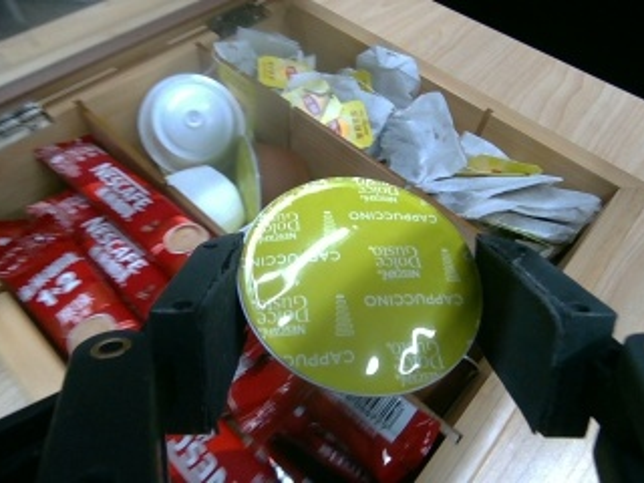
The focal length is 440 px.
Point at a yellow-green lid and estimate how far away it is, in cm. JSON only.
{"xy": [361, 292], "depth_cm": 8.0}
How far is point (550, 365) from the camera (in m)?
0.07
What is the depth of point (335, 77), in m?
0.24
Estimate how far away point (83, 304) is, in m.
0.14
